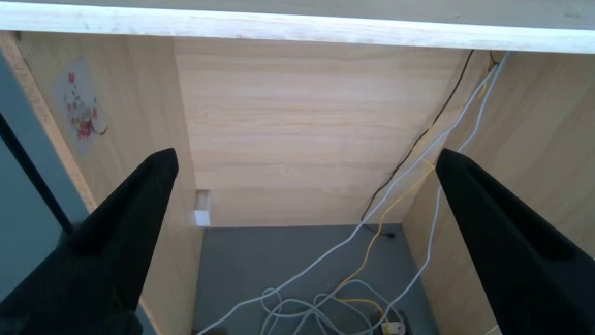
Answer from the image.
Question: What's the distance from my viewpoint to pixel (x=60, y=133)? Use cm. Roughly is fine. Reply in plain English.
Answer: Roughly 29 centimeters.

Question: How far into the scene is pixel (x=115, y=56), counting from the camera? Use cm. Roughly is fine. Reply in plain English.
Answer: It's about 40 centimeters away.

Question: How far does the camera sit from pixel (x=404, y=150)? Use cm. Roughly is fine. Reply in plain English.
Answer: That's 102 centimeters.

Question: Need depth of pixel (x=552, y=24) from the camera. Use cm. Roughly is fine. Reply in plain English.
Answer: Close to 26 centimeters.

